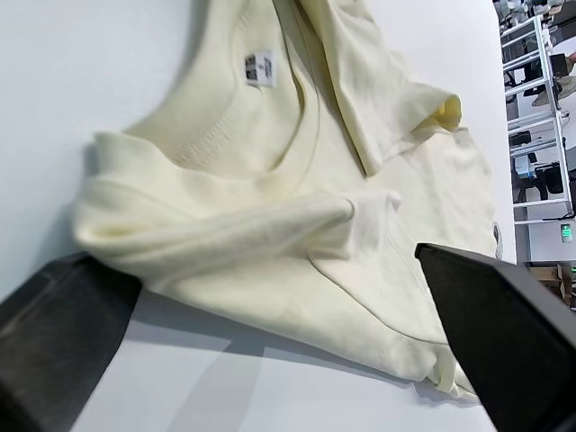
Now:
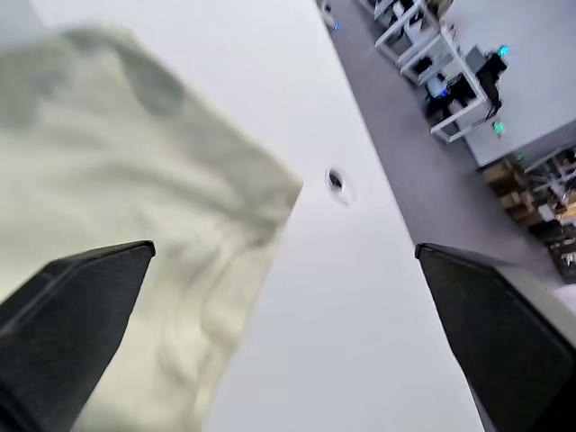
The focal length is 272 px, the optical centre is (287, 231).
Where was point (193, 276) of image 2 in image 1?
hidden
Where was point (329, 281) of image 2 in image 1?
hidden
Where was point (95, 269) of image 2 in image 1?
on the gripper
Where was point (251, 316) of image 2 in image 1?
hidden
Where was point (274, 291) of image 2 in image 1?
hidden
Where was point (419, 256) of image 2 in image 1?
on the gripper
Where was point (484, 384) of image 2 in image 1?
on the gripper
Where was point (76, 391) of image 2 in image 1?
on the gripper
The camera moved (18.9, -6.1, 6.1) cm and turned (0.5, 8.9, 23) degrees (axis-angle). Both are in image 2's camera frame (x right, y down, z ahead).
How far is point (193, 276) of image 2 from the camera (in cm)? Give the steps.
Match in image 1: hidden, so can't triangulate
Depth ≈ 19.5 cm
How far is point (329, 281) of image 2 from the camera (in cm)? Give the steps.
Match in image 1: hidden, so can't triangulate
Depth ≈ 28.5 cm
